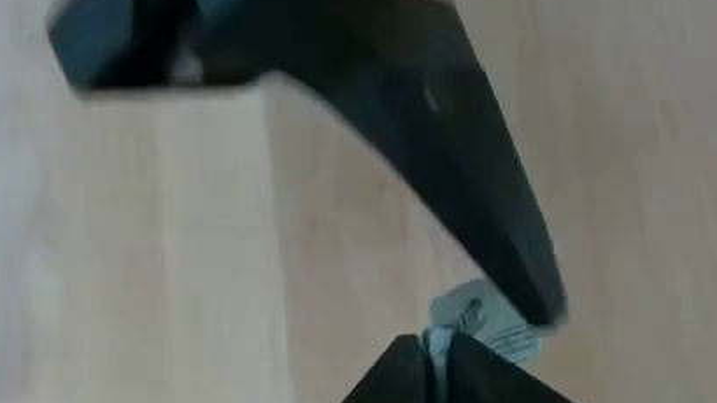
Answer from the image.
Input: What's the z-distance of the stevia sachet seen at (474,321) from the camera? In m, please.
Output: 0.103 meters
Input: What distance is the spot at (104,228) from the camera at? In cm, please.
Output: 22.3 centimeters
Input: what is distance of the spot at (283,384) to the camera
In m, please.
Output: 0.190 meters
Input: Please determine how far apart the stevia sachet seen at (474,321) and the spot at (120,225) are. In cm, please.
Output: 16.5 centimeters
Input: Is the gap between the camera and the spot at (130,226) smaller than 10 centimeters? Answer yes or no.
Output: No
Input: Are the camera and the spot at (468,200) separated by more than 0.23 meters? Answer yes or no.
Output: No
